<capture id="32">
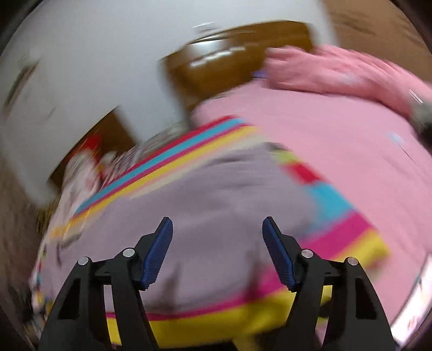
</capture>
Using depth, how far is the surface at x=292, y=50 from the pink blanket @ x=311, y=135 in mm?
784 millimeters

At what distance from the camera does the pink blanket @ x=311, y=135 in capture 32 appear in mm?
435 millimeters

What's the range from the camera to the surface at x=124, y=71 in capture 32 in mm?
1189 millimeters

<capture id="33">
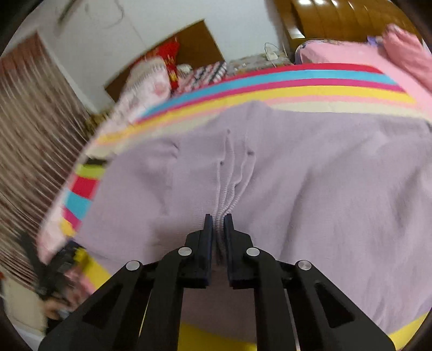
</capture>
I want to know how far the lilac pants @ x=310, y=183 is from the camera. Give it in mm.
146 millimeters

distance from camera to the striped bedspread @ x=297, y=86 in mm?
266 millimeters

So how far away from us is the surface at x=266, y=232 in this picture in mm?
135 millimeters

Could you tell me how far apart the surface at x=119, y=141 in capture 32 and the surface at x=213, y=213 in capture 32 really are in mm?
1723 millimeters

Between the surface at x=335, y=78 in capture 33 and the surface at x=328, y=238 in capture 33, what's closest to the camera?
the surface at x=328, y=238 in capture 33

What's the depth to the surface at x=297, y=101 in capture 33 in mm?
239 millimeters

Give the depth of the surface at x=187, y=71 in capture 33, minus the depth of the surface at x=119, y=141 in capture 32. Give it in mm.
-205 millimeters

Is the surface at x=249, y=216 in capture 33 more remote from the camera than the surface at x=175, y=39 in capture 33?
no

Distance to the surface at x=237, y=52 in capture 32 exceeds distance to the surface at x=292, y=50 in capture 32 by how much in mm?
498 millimeters

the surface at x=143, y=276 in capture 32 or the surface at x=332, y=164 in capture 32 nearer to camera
the surface at x=143, y=276 in capture 32

